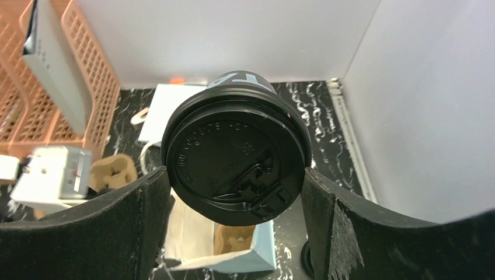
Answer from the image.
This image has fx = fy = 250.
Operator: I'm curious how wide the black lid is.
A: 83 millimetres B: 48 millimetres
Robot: A
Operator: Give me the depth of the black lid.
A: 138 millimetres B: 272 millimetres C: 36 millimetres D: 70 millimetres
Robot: A
